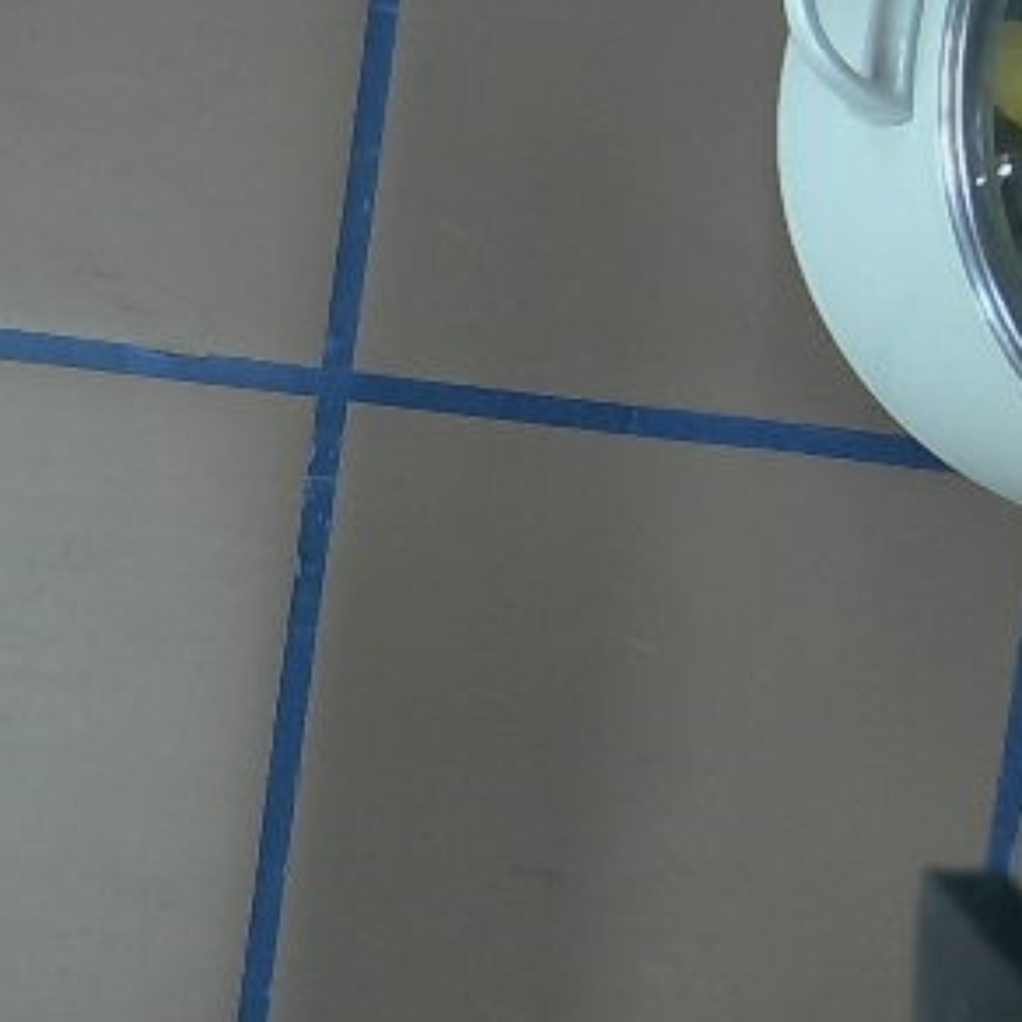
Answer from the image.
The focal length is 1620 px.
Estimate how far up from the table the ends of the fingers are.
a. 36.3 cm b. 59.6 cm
a
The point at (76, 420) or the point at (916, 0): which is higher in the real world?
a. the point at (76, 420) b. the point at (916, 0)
b
